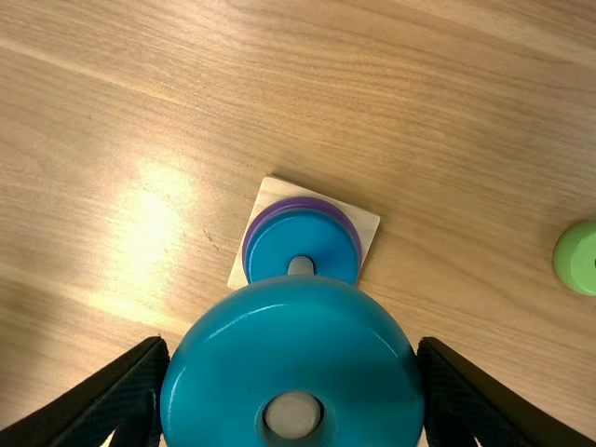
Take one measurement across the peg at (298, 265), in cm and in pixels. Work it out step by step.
True size ≈ 1.3 cm
Endpoints: (289, 265), (313, 265)
Apparent size = 313 - 289 = 24 px
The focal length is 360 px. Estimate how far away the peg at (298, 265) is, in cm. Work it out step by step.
Depth = focal length × true size / apparent size = 360 × 1.3 / 24 = 19.5 cm
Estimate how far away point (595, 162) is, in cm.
25.2
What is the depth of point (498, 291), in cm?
27.0
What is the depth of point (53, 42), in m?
0.249
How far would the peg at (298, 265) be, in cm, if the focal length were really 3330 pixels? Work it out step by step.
Depth = focal length × true size / apparent size = 3330 × 1.3 / 24 = 180.4 cm
